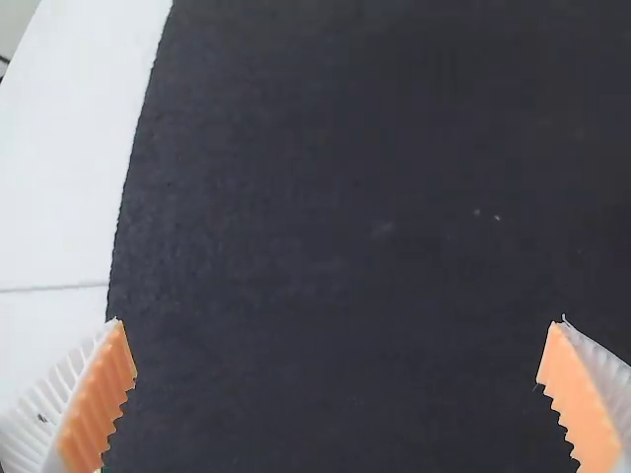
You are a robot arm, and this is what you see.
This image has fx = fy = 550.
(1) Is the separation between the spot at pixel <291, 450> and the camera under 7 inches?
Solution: no
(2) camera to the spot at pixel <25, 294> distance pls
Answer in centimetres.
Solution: About 42.8 centimetres.
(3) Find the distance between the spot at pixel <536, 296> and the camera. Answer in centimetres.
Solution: Estimated at 36.4 centimetres.
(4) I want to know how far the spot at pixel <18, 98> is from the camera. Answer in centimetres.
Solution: I'd estimate 53.3 centimetres.
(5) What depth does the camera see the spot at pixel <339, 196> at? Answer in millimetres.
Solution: I'd say 412 millimetres.
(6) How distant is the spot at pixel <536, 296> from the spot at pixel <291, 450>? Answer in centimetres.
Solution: Straight line: 20.1 centimetres.
